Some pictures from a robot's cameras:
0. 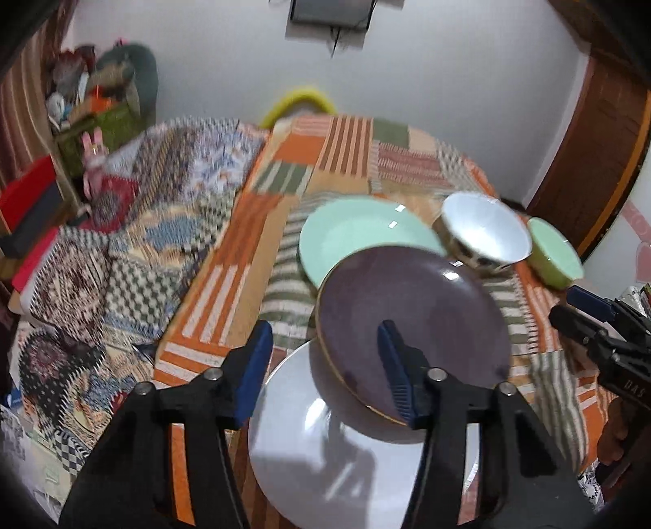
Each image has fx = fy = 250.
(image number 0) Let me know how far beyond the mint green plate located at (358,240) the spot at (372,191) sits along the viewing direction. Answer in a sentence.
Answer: Along the optical axis, the spot at (372,191) is offset behind the mint green plate located at (358,240) by 5.1 in.
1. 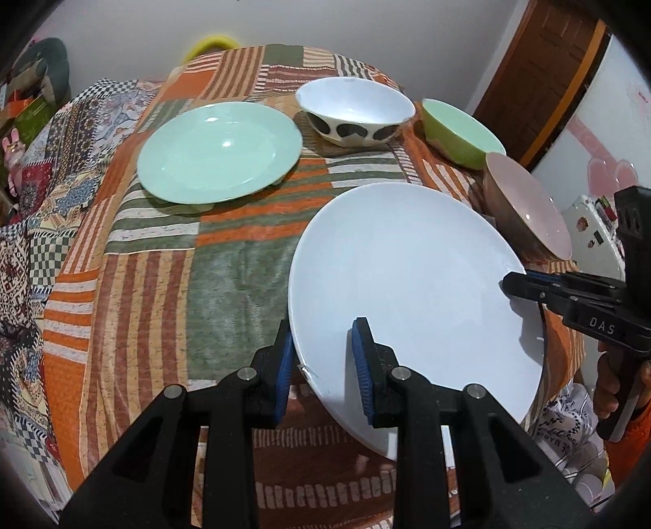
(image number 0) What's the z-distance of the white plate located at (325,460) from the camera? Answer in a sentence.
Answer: Along the camera's viewing axis, the white plate located at (325,460) is 5.9 in out.
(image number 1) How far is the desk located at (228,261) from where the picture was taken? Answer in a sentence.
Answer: The desk located at (228,261) has a depth from the camera of 6.9 in.
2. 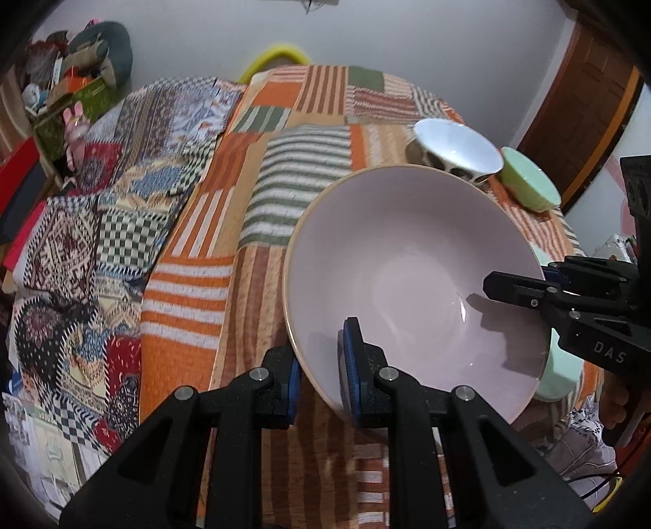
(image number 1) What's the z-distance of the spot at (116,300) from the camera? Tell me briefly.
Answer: The spot at (116,300) sits 5.8 in from the camera.
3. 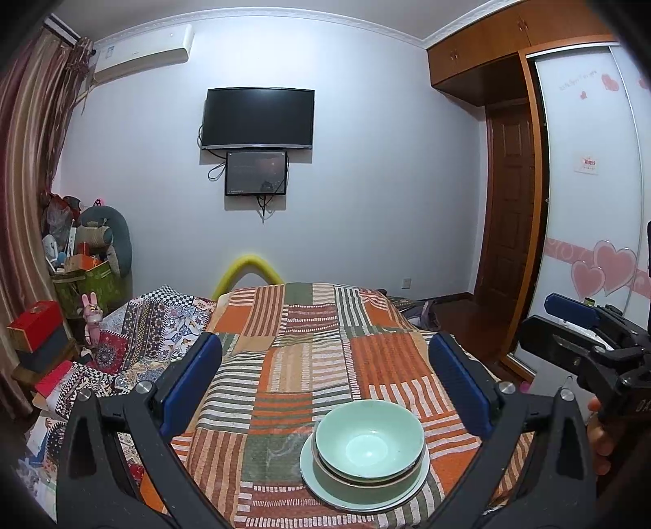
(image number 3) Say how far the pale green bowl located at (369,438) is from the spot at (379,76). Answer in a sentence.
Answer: The distance of the pale green bowl located at (369,438) from the spot at (379,76) is about 85.1 in.
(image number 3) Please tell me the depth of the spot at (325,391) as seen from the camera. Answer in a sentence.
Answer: From the lens, the spot at (325,391) is about 18.1 in away.
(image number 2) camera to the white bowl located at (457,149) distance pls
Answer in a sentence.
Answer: The white bowl located at (457,149) has a depth from the camera of 13.5 in.
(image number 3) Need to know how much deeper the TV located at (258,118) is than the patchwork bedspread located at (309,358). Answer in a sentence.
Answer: Taking the patchwork bedspread located at (309,358) as the reference, the TV located at (258,118) is farther away by 31.5 in.
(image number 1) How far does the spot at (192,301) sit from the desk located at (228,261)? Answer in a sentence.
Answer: distance from the desk located at (228,261) to the spot at (192,301) is roughly 1.6 in
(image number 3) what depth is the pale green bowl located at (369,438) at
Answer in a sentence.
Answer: The pale green bowl located at (369,438) is at a depth of 11.9 in.
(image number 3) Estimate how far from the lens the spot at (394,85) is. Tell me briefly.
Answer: The spot at (394,85) sits 62.6 in from the camera.
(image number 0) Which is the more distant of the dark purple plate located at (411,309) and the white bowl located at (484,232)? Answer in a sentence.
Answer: Comparing how far the dark purple plate located at (411,309) and the white bowl located at (484,232) are from the camera, the farther is the white bowl.
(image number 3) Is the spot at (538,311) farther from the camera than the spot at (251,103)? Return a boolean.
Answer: False
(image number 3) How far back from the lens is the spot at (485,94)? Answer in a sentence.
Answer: The range from the camera to the spot at (485,94) is 59.4 in.
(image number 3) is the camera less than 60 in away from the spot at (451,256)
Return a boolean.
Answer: False
